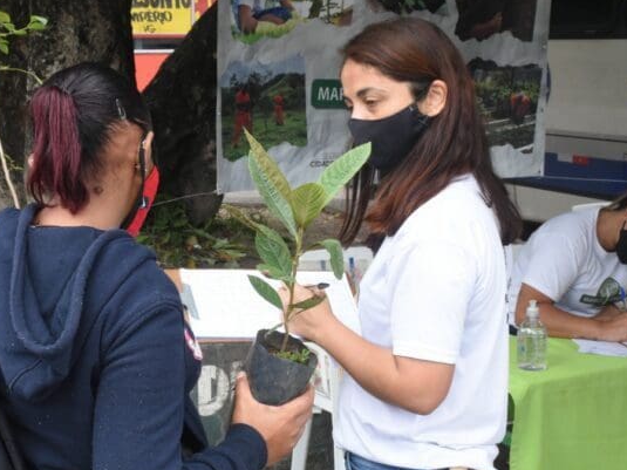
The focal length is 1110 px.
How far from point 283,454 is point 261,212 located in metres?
7.92

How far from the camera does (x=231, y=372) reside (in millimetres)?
4155

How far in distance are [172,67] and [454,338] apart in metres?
4.87

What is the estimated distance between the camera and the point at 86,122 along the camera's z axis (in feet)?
5.38

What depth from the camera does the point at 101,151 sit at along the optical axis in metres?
1.66

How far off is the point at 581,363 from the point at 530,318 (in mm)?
220

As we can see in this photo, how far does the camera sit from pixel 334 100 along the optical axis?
5.15m

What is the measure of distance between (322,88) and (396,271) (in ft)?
10.4

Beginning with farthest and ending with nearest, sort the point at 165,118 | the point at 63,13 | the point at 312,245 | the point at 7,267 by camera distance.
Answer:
the point at 165,118
the point at 63,13
the point at 312,245
the point at 7,267

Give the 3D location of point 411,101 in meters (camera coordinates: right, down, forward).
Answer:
(0.19, -0.25, 2.09)

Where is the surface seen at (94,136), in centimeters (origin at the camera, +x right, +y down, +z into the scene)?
(-33, -15, 165)

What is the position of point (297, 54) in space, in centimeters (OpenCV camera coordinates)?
(-7, -81, 501)

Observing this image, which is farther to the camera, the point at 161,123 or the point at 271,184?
the point at 161,123

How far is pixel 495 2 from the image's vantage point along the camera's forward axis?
221 inches

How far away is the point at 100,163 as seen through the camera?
1.66 meters

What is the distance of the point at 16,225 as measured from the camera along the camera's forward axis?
1.62 meters

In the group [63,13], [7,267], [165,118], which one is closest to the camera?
[7,267]

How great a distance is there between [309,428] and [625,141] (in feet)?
12.4

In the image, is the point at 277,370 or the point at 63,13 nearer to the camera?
the point at 277,370

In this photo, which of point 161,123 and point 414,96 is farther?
point 161,123

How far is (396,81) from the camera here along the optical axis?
208 centimetres

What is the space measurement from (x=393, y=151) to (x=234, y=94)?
290cm

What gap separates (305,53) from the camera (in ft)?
16.5
